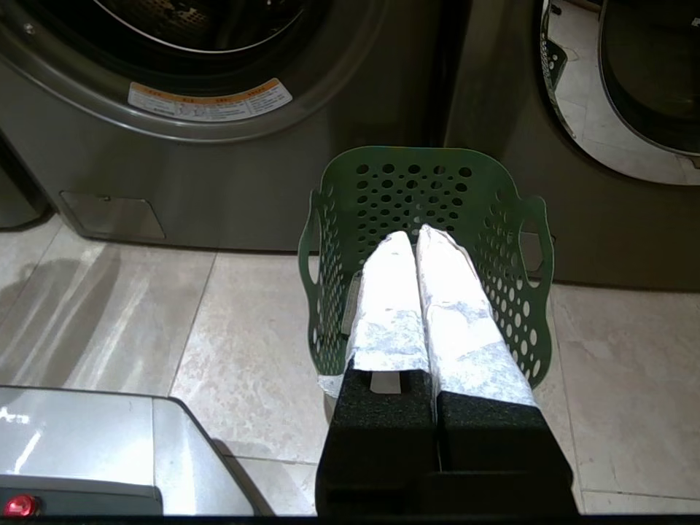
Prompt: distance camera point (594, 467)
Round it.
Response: Seen from the camera, point (594, 467) lies at a depth of 0.75 meters.

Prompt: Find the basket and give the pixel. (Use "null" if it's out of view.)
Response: (418, 182)

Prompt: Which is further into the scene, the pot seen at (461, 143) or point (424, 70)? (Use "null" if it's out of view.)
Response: null

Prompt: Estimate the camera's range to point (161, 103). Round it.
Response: The camera is separated from point (161, 103) by 0.73 meters.

